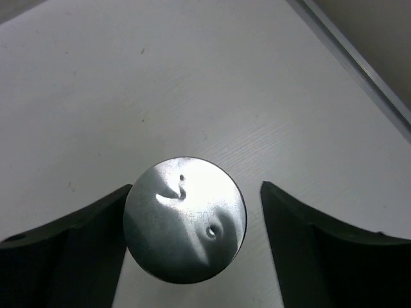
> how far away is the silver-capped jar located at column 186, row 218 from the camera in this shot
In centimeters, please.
11.5 cm
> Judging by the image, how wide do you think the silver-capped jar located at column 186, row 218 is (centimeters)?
5.7 cm
